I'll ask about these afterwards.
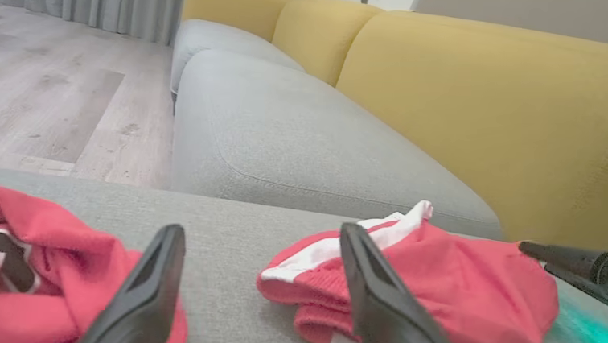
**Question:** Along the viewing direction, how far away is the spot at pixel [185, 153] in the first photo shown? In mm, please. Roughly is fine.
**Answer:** 750 mm

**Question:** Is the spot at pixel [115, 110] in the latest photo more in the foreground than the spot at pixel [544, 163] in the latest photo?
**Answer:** No

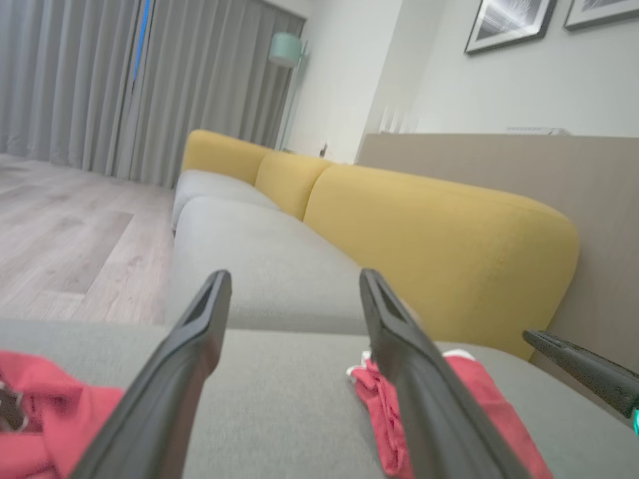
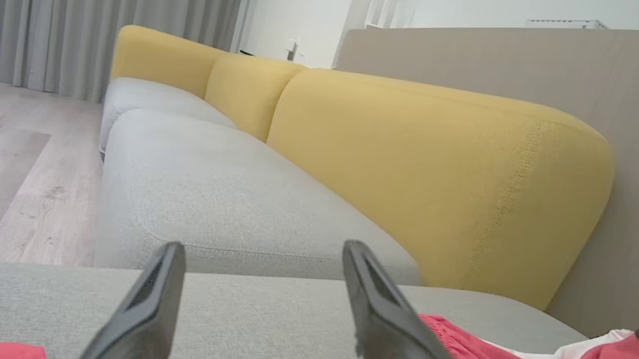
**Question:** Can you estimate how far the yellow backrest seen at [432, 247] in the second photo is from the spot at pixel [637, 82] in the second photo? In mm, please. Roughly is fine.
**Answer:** 869 mm

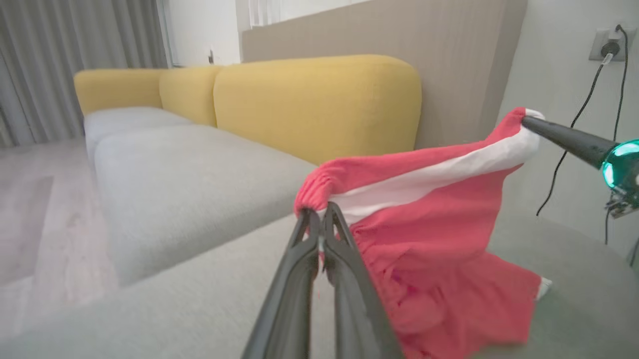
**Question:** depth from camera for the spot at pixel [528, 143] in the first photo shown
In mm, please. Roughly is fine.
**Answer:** 799 mm

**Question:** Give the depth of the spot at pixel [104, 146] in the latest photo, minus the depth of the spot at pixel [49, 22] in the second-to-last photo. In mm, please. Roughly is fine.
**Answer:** -1835 mm

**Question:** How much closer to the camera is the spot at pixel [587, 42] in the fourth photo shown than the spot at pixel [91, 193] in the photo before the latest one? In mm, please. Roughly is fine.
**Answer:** 663 mm

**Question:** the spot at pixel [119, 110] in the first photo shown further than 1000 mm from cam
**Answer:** Yes

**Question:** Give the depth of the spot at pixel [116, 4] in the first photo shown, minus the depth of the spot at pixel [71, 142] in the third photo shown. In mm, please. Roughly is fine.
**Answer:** 1171 mm

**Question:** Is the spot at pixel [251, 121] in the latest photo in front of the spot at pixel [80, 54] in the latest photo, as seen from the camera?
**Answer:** Yes

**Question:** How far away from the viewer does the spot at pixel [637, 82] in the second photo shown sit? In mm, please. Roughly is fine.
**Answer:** 1051 mm

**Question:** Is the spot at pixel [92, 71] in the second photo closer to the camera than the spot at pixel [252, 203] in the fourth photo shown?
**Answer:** No

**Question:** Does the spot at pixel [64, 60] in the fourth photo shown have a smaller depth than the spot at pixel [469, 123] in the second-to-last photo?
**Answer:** No

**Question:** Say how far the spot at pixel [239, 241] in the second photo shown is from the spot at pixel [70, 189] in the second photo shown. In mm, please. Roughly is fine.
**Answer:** 2092 mm

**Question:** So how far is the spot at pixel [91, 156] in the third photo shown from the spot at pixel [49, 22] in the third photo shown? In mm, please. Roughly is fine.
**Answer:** 1772 mm

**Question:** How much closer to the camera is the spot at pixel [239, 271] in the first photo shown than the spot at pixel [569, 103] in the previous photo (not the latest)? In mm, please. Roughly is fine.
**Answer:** 752 mm

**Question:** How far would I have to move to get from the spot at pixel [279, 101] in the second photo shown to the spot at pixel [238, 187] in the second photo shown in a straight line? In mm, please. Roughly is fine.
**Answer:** 1825 mm

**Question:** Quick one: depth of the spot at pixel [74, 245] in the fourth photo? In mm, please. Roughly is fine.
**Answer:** 902 mm

